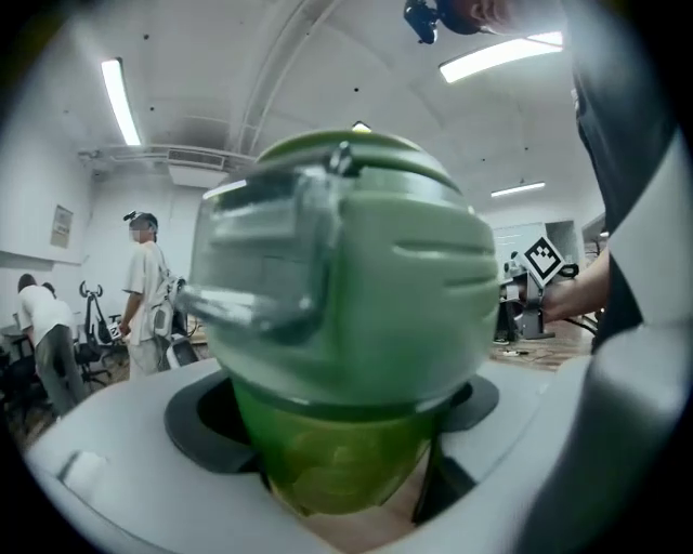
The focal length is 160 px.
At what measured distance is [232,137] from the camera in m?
1.781

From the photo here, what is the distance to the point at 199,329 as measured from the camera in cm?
107.9

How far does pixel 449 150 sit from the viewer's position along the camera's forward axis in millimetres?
2590

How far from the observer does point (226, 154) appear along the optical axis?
5.634 feet

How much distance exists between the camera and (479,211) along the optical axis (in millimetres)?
3804

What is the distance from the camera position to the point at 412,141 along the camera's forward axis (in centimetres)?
247.7

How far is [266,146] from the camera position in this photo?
7.826ft
